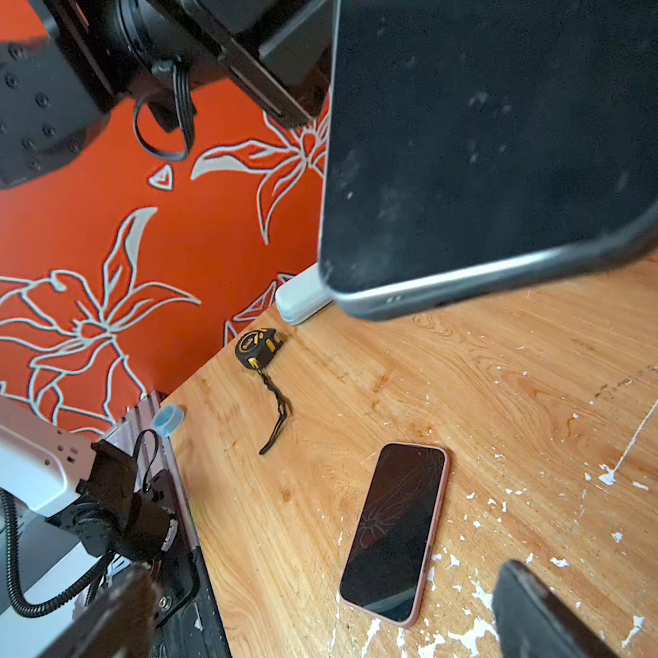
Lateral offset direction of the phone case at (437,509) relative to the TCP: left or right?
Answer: right
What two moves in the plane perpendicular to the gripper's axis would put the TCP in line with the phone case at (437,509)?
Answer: right: 9.8cm / down: 19.5cm
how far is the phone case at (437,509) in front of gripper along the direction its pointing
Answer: roughly 21.0cm
